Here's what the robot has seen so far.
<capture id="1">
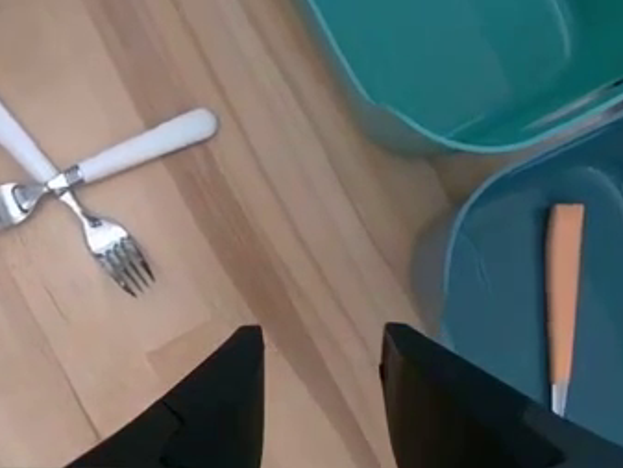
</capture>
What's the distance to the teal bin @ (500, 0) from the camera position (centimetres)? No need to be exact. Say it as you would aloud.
Thirty-eight centimetres
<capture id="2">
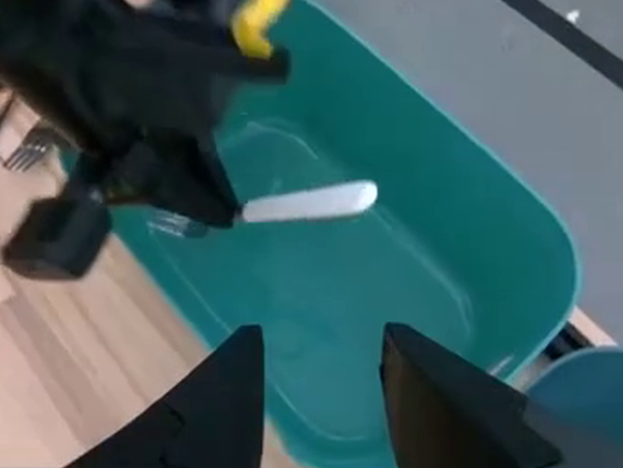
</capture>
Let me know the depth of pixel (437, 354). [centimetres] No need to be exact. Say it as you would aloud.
Nine centimetres
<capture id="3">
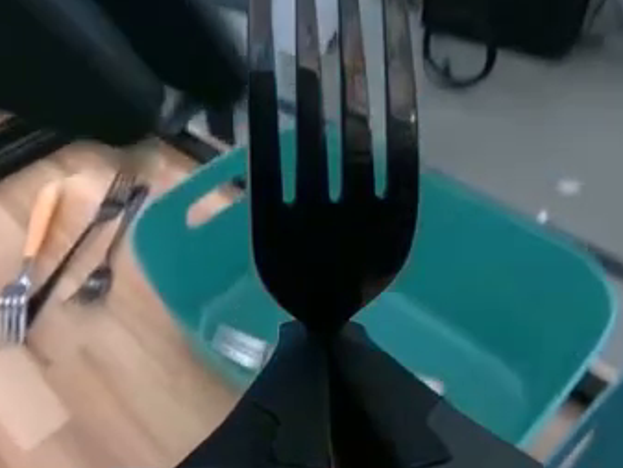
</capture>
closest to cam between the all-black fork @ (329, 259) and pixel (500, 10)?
The all-black fork @ (329, 259)
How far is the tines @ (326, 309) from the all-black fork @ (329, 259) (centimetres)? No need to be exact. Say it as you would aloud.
One centimetre
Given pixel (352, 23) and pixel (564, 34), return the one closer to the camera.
Pixel (352, 23)
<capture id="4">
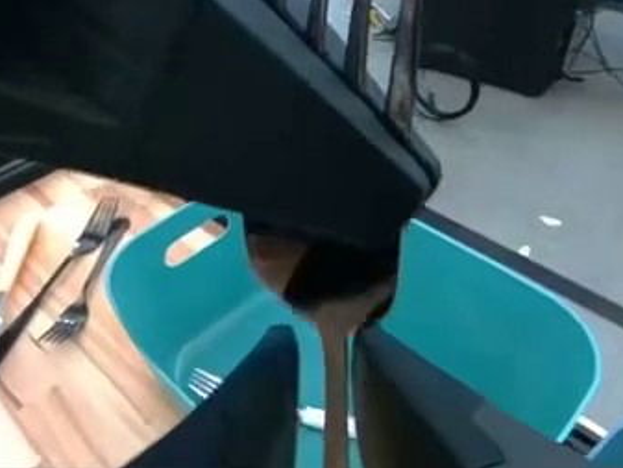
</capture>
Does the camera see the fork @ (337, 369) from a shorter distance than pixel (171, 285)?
Yep
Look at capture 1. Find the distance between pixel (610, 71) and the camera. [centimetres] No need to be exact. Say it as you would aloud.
Thirty-three centimetres
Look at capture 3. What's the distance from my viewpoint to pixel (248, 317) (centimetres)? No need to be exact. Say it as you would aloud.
Forty-eight centimetres
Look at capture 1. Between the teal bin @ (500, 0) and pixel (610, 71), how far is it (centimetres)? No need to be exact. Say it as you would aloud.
Nine centimetres
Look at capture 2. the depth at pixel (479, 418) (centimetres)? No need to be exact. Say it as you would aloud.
Seven centimetres
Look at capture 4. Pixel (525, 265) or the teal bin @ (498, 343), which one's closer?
The teal bin @ (498, 343)
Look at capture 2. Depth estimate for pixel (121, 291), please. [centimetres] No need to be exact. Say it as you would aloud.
Forty-three centimetres
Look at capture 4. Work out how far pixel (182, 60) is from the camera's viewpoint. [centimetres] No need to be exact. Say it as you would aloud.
Seven centimetres
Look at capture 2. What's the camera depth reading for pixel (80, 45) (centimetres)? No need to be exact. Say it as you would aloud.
Twenty-four centimetres
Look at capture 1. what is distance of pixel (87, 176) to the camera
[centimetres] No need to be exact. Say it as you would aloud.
Thirty-four centimetres
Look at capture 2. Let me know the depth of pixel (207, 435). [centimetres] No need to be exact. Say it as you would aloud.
Six centimetres
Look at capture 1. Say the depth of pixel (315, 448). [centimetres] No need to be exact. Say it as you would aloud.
Thirty-six centimetres
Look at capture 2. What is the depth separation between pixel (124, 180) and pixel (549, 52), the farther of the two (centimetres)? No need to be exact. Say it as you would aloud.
One hundred twenty-nine centimetres
